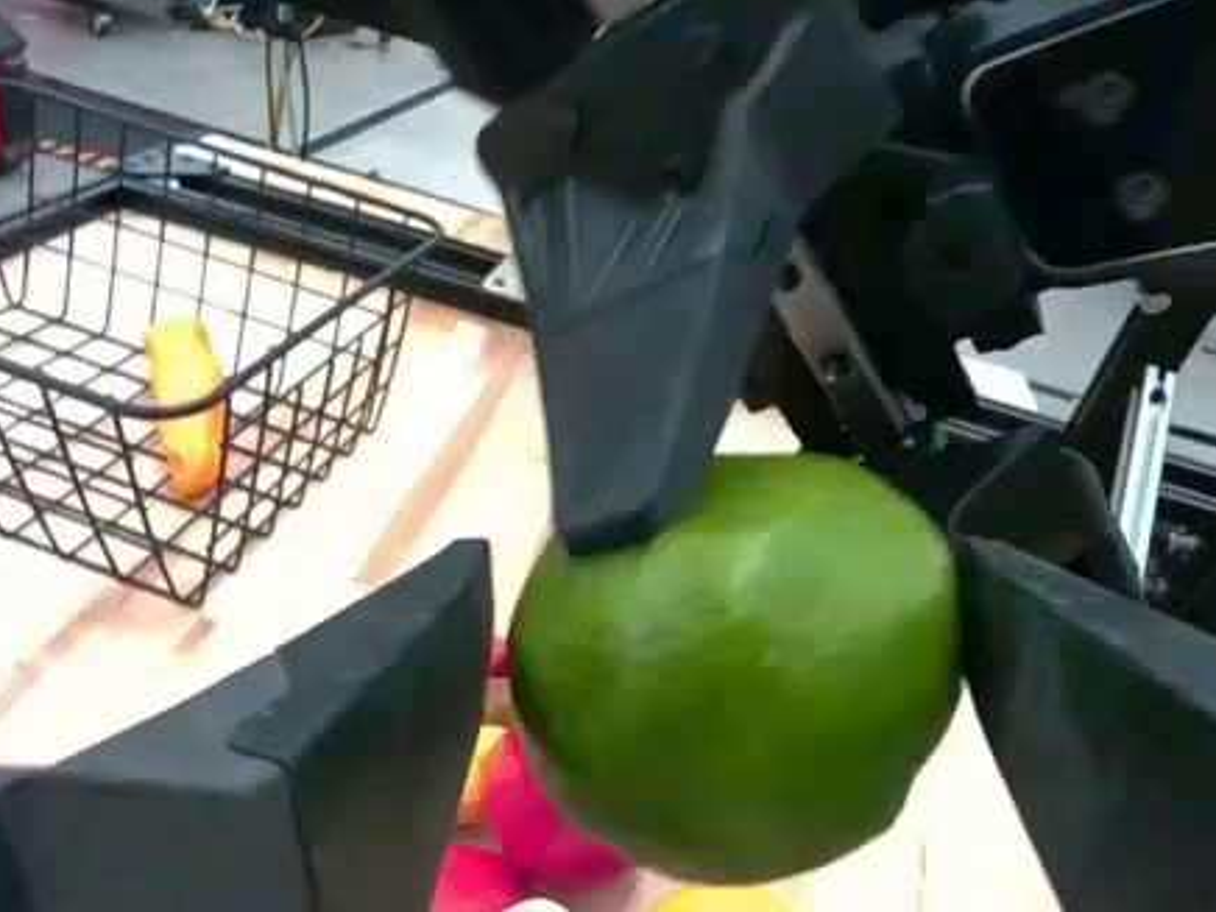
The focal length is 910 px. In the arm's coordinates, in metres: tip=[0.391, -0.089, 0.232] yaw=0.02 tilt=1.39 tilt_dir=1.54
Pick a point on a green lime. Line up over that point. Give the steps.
Green lime: at (737, 648)
Where the gripper would land: (727, 575)
Offset right in the picture: about -0.005 m
Offset up in the picture: about -0.026 m
Picture right, in the arm's axes = (cos(yaw), sin(yaw)) = (cos(0.02), sin(0.02)) = (1.000, 0.020)
Picture up, in the arm's axes = (-sin(yaw), cos(yaw)) = (-0.020, 1.000)
Move = offset right * picture right + offset up * picture up = -0.005 * (1.000, 0.020) + (-0.026) * (-0.020, 1.000) = (-0.004, -0.026) m
New position = tip + move = (0.391, -0.089) + (-0.004, -0.026) = (0.387, -0.115) m
Distance to move = sqrt((-0.004)^2 + (-0.026)^2) = 0.026 m
Lined up already (within 0.02 m)? 0.026 >= 0.02, so no
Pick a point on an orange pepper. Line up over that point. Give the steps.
Orange pepper: at (179, 352)
Where the gripper would land: (727, 575)
Offset right in the picture: about -0.208 m
Offset up in the picture: about 0.340 m
Picture right, in the arm's axes = (cos(yaw), sin(yaw)) = (cos(0.02), sin(0.02)) = (1.000, 0.020)
Picture up, in the arm's axes = (-sin(yaw), cos(yaw)) = (-0.020, 1.000)
Move = offset right * picture right + offset up * picture up = -0.208 * (1.000, 0.020) + 0.340 * (-0.020, 1.000) = (-0.215, 0.336) m
New position = tip + move = (0.391, -0.089) + (-0.215, 0.336) = (0.176, 0.247) m
Distance to move = sqrt((-0.215)^2 + 0.336^2) = 0.399 m
Lined up already (within 0.02 m)? 0.399 >= 0.02, so no
